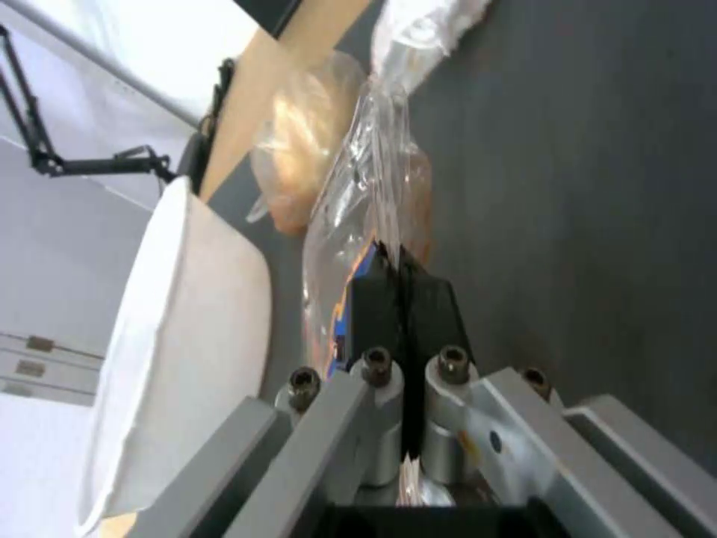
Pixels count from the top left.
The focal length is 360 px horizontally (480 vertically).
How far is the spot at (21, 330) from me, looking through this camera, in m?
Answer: 0.849 m
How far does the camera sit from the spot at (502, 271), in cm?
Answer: 15.3 cm
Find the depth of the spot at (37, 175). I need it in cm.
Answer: 98.6 cm
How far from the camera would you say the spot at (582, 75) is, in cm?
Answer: 14.8 cm
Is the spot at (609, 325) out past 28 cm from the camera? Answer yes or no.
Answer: No
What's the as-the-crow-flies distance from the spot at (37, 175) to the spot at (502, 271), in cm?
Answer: 127.1 cm
